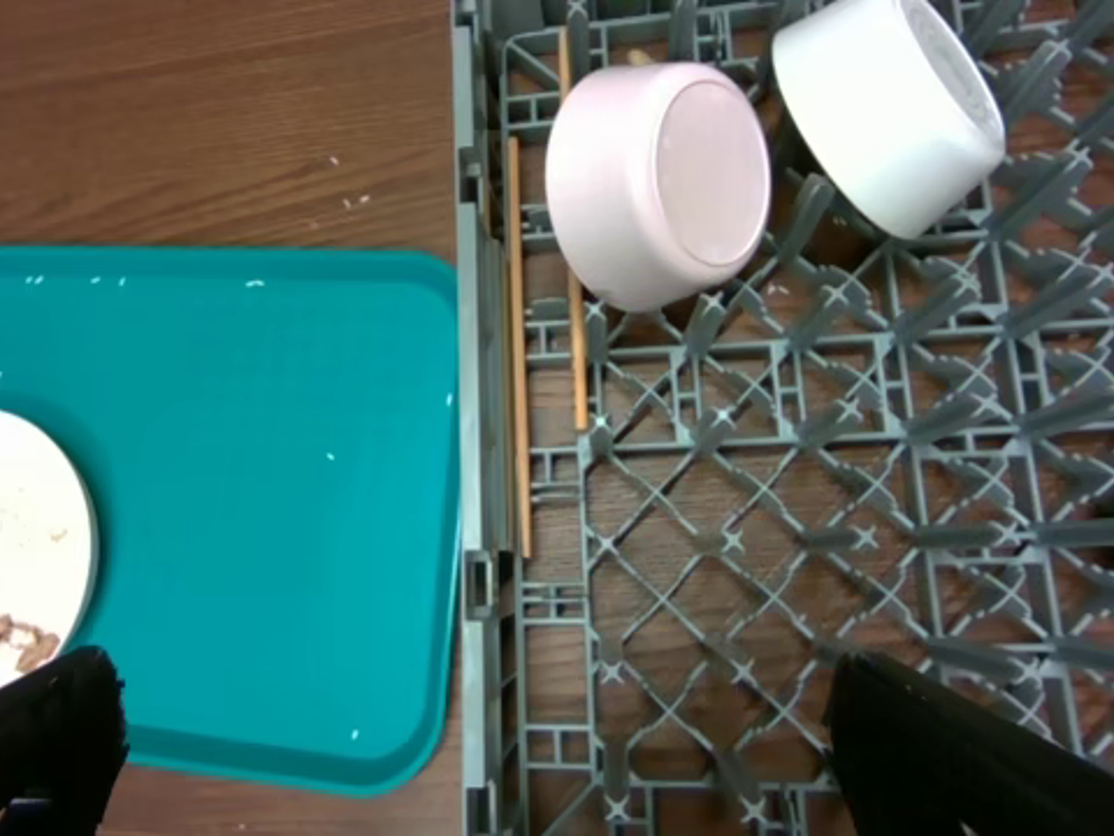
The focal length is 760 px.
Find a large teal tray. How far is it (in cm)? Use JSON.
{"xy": [233, 375], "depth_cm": 46.7}
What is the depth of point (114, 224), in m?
0.51
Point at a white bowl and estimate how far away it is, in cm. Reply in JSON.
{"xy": [22, 514], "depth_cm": 46.5}
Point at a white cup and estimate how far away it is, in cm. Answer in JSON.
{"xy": [655, 159], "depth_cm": 31.3}
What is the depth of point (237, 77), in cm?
51.5
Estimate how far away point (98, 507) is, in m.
0.46
